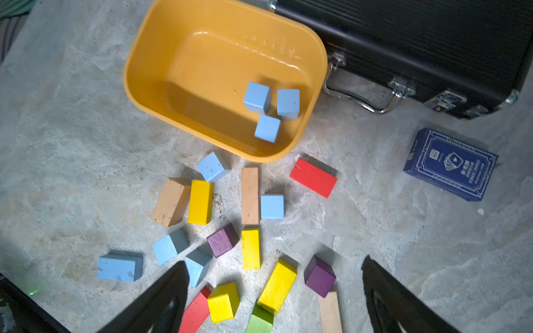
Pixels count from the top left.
Left/right direction to push the blue block at pixel (x=119, y=267) to the purple cube at pixel (x=223, y=239): right.
Considering only the image's vertical axis, the way the purple cube at pixel (x=223, y=239) lies from the yellow plastic tub at pixel (x=206, y=46) is down.
direction to move the yellow plastic tub at pixel (x=206, y=46) to reach the blue block at pixel (x=119, y=267), left or right: left
Vertical direction of the yellow plastic tub at pixel (x=206, y=46) from the blue block at pixel (x=119, y=267) in the frame: up
